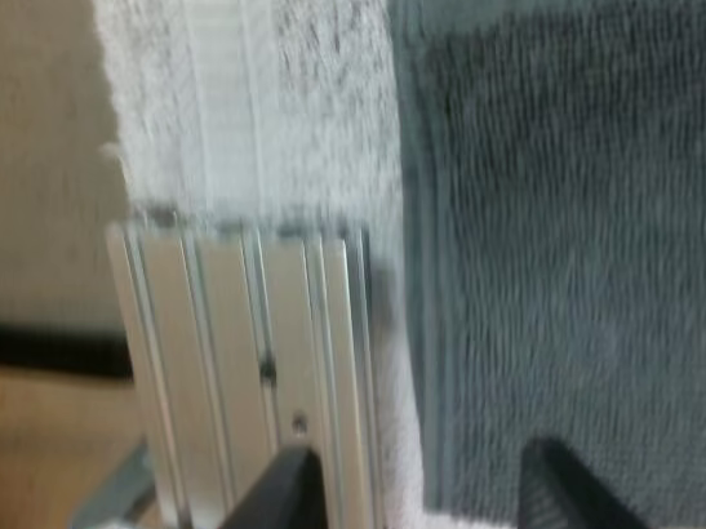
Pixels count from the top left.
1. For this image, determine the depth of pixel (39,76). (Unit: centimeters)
18.4 cm.
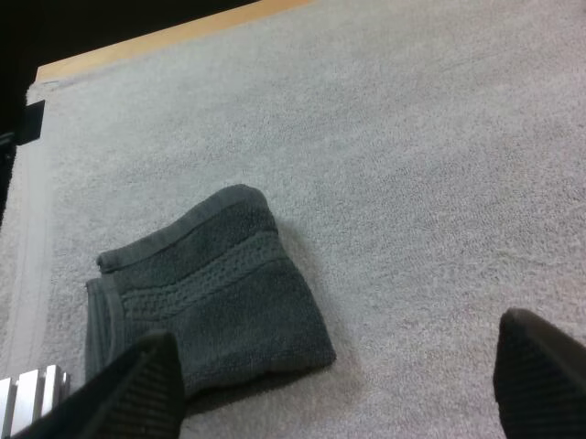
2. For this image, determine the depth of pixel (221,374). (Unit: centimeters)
33.7 cm.
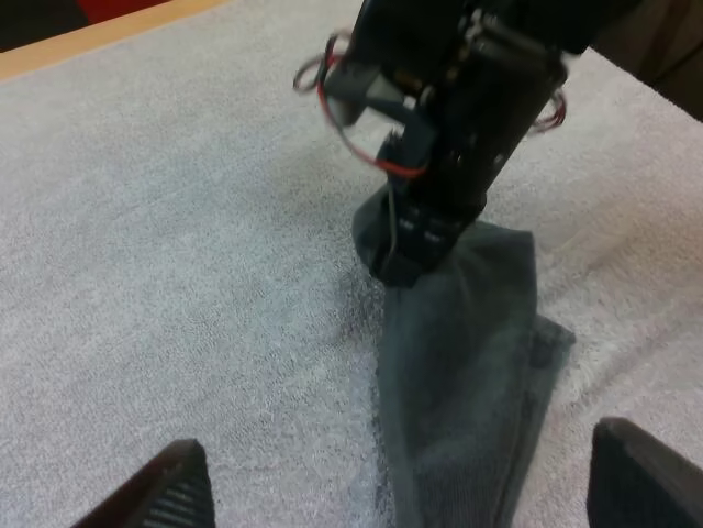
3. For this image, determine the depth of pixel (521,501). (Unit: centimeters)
41.3 cm.
